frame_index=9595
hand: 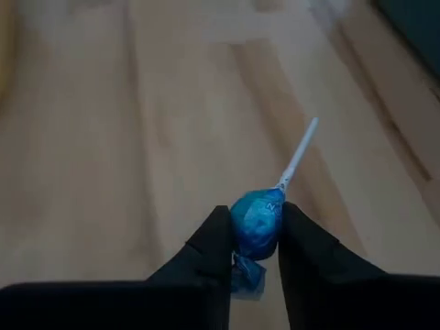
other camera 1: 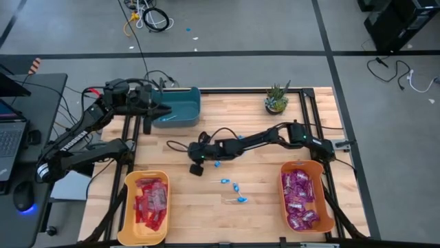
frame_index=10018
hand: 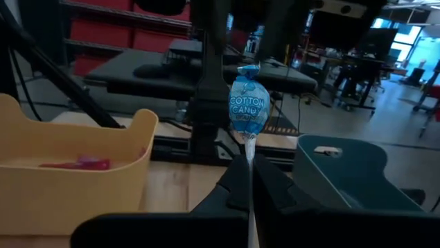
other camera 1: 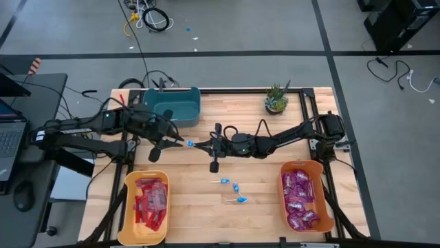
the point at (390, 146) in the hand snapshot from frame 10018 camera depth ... 291.1 centimeters
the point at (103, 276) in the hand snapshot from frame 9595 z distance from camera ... 13.1 centimeters
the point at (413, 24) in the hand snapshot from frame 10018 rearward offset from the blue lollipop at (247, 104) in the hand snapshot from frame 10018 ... 398.5 centimeters
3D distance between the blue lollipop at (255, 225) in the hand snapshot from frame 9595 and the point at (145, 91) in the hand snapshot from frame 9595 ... 12.5 centimeters
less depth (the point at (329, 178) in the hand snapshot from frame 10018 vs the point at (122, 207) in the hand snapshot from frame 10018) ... the point at (122, 207) in the hand snapshot from frame 10018
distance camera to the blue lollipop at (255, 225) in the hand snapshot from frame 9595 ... 9.4 centimeters
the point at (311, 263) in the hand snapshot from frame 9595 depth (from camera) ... 6.7 centimeters
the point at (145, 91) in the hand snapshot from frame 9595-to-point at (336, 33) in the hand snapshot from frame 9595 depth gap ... 3.2 centimeters
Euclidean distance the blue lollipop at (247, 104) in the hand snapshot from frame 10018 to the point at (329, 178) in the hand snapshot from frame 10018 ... 42.5 centimeters
